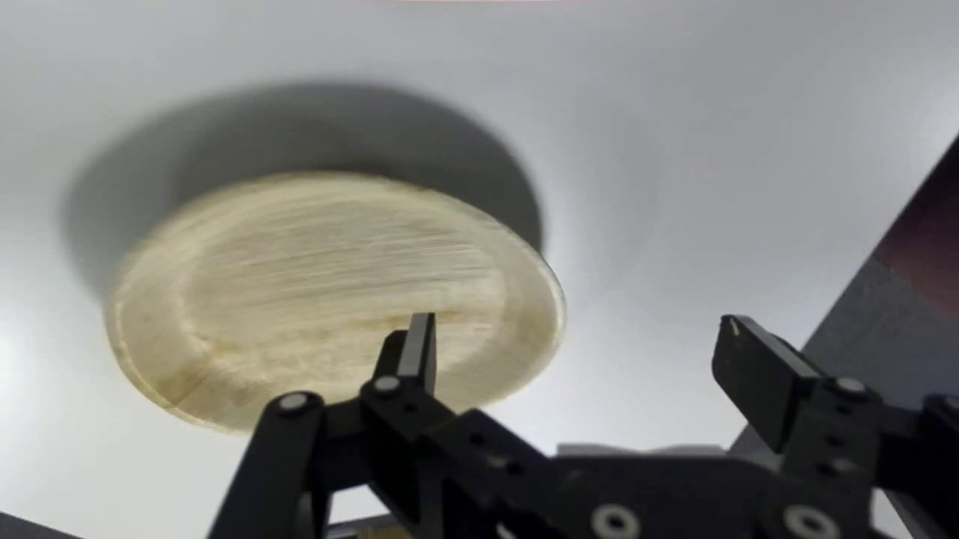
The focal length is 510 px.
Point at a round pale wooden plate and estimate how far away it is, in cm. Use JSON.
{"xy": [294, 264], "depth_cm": 28.2}
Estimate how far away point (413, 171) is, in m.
0.248
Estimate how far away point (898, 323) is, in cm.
108.3
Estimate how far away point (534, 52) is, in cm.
21.1
